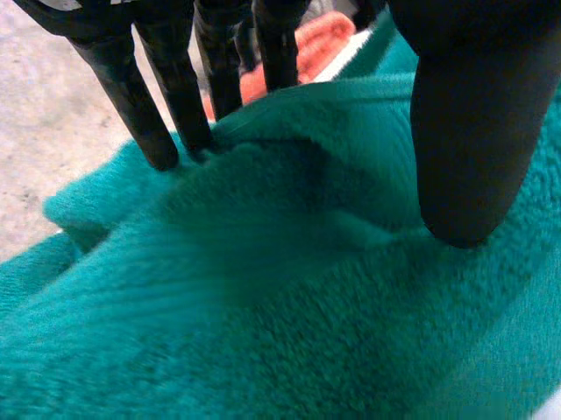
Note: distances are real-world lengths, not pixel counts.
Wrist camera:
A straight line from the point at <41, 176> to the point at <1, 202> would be 7.5 centimetres long.
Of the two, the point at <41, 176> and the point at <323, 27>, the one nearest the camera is the point at <323, 27>.
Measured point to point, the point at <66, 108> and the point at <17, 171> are 14.9 centimetres apart.
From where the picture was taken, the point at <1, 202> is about 56.3 centimetres away.
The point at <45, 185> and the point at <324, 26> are 54.5 centimetres apart.
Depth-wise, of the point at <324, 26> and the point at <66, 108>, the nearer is the point at <324, 26>.
